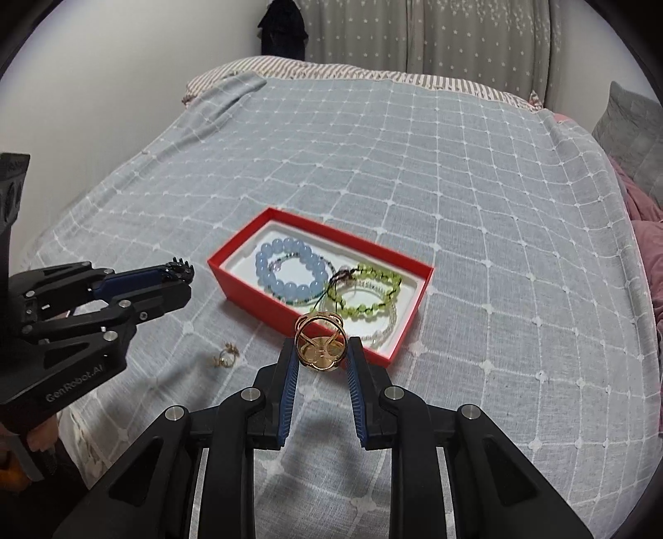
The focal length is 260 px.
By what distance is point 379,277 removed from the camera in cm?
21.3

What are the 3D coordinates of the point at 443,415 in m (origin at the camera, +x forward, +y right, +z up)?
(0.066, 0.038, -0.043)

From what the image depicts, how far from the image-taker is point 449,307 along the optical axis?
0.769 feet

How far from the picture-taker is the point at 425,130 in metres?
0.539

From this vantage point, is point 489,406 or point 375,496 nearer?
point 375,496

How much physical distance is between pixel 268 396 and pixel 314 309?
0.127m

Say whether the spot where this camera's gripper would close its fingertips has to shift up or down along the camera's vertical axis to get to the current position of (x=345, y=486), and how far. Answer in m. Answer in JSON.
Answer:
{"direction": "down", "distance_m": 0.111}

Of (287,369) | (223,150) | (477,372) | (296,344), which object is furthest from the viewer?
(223,150)

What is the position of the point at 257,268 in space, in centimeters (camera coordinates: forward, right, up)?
(23.1, -6.2, 1.1)

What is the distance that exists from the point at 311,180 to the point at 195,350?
316mm

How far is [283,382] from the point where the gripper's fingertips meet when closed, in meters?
0.048

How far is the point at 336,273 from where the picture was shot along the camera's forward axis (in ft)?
0.694

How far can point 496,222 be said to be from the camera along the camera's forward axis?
12.66 inches

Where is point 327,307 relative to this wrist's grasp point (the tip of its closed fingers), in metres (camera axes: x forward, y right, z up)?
(0.073, 0.001, 0.015)

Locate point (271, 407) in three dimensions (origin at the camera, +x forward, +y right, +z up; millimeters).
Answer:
(72, -17, -40)

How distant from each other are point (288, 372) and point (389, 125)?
0.687 meters

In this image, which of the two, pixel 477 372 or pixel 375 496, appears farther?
pixel 477 372

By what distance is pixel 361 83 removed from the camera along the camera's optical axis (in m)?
0.664

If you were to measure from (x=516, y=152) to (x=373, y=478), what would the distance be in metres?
0.710

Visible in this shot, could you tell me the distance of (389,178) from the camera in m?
0.402

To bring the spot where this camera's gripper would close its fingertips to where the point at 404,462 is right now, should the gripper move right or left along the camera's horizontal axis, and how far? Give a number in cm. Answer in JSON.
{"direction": "right", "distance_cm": 1.8}

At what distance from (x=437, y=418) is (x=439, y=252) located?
10.04 inches

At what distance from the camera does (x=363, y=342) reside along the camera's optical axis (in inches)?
7.20

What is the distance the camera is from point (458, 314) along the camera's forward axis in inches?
8.98

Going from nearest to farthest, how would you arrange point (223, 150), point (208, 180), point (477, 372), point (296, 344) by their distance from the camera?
point (296, 344)
point (477, 372)
point (208, 180)
point (223, 150)

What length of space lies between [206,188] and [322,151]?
0.248 m

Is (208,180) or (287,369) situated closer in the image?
(287,369)
